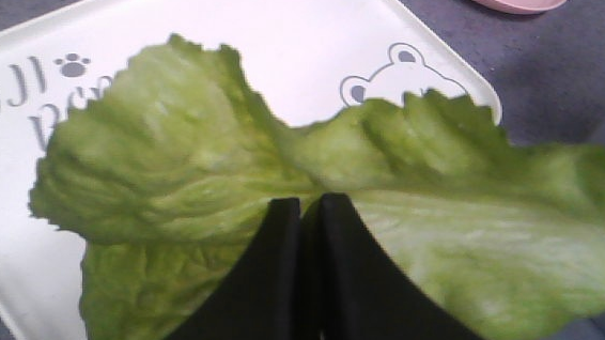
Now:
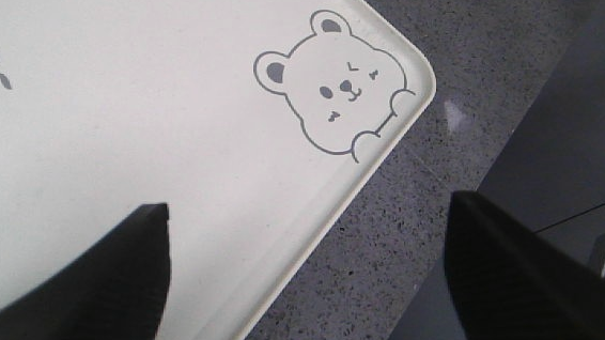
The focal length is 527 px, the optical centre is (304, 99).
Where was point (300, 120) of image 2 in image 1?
hidden
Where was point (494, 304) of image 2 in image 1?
on the gripper
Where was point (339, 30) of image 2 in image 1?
[414, 60]
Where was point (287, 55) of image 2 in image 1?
[367, 79]
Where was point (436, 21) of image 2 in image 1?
[502, 57]
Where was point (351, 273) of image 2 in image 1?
hidden
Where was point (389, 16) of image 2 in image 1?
[459, 50]
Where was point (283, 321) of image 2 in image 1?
hidden
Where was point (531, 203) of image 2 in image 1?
hidden
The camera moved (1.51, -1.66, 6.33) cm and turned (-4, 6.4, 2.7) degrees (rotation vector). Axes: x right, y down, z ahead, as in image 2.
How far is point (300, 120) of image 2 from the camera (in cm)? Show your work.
Match in image 1: hidden, so can't triangulate
Estimated depth ≈ 34.7 cm
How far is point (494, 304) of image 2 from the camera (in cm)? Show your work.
Match in image 1: it moves with the camera, so can't triangulate
Estimated depth ≈ 9.0 cm
